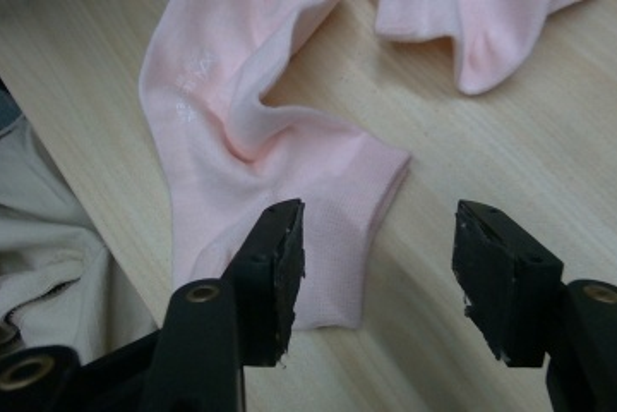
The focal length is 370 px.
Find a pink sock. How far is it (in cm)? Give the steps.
Location: (251, 155)
Edge pixels: (161, 163), (405, 163)
Span in the image = 405 − 161 = 244 px
Physical span ≈ 9.1 cm
Depth = focal length × physical span ÷ span in the image = 370 × 9.1 ÷ 244 = 13.8 cm
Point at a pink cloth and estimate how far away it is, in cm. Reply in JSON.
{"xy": [492, 28], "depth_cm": 13.8}
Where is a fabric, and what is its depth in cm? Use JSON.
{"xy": [64, 301], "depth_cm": 17.8}
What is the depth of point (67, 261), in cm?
18.9
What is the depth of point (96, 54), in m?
0.167
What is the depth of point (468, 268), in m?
0.092
